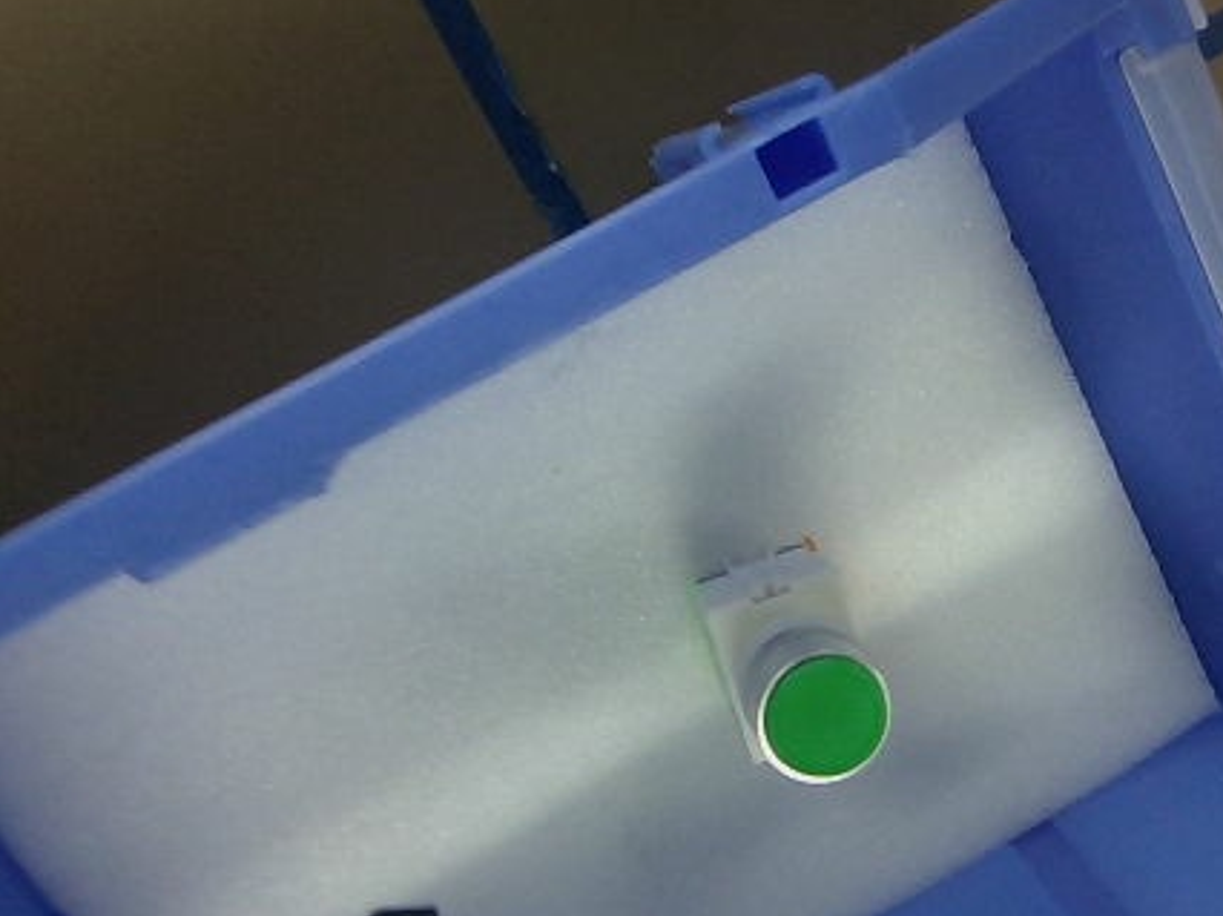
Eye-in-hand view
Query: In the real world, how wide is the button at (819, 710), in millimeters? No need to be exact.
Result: 30
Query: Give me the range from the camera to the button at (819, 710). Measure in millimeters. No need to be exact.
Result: 303
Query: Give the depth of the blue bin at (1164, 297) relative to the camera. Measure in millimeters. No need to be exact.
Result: 285
